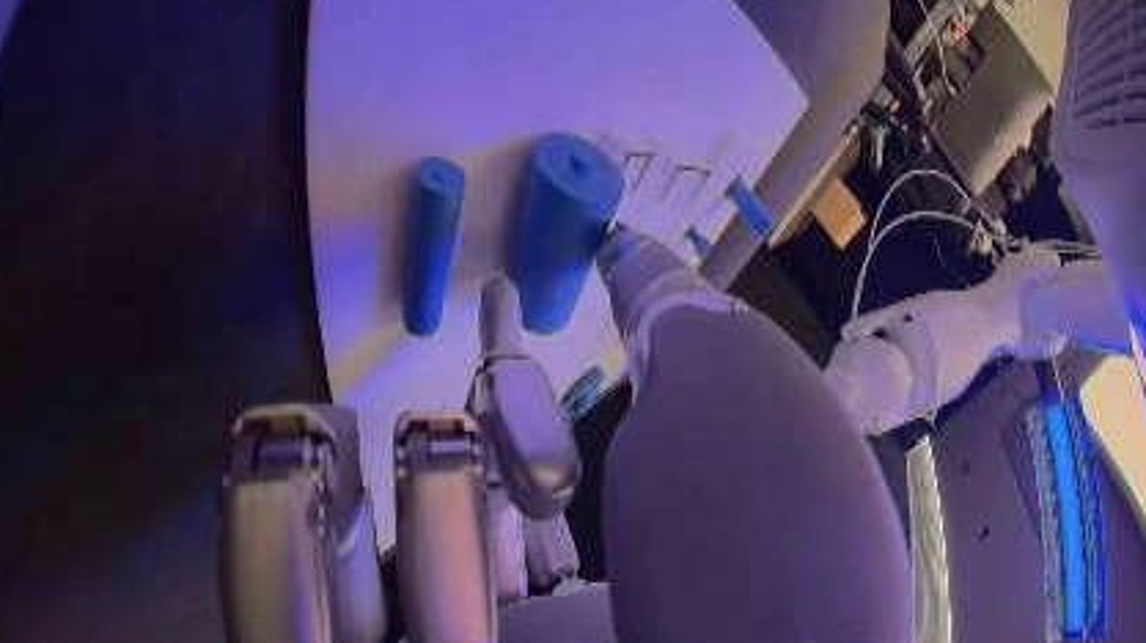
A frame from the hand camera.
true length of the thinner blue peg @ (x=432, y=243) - 5 centimeters.
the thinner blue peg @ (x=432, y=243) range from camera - 10 centimeters.
